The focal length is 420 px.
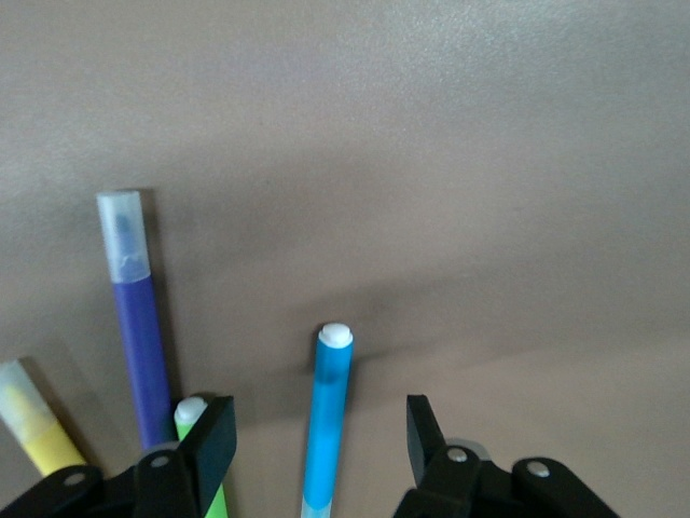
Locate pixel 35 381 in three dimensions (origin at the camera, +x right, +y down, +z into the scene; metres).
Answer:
(-0.149, 0.058, 0.197)

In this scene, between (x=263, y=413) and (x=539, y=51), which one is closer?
(x=539, y=51)

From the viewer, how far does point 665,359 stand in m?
0.20

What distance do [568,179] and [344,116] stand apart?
0.319ft

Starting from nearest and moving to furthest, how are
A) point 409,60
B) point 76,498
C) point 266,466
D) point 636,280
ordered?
point 76,498 → point 409,60 → point 636,280 → point 266,466

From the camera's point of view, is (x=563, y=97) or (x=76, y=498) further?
(x=563, y=97)

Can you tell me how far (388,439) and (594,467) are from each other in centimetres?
11.5

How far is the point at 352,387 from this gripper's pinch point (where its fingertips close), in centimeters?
4.2

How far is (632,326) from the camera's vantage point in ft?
0.65

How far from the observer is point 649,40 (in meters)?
0.16

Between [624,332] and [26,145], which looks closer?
[26,145]

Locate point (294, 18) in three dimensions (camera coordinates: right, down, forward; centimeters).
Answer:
(-1.9, -8.9, 15.2)

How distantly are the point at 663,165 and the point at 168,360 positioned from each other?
0.770 ft

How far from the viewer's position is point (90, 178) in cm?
16.8

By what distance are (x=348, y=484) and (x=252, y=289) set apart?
0.12 meters

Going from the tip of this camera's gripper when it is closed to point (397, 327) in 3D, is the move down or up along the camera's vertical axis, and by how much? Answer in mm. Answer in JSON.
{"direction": "up", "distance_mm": 29}

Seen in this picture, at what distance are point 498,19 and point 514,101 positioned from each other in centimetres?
3.0

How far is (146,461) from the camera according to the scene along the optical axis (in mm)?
111

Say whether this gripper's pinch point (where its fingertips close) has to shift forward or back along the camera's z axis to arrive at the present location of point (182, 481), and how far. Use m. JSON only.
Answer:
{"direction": "back", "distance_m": 0.064}

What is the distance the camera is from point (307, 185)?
172 millimetres

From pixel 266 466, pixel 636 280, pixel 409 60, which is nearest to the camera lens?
pixel 409 60

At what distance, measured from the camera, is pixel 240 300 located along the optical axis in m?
0.19

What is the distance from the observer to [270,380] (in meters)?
0.20

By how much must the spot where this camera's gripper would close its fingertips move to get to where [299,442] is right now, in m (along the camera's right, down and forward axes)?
(-0.014, 0.034, 0.050)

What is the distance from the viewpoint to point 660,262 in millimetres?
187

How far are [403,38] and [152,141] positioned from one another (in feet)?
0.34

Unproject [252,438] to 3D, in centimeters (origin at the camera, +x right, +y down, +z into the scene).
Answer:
(-4.8, 9.1, 21.1)
